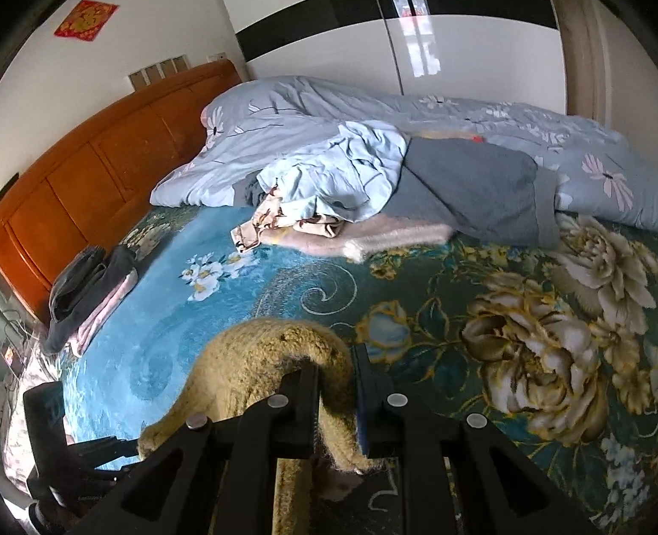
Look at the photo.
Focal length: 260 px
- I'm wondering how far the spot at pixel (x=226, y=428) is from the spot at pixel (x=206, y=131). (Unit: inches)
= 58
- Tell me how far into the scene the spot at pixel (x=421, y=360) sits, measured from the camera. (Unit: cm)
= 25
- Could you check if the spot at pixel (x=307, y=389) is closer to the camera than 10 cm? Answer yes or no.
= yes
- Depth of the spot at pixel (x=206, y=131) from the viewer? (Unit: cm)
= 115
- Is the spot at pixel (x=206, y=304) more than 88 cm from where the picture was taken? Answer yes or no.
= no
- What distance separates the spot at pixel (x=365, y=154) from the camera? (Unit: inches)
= 18
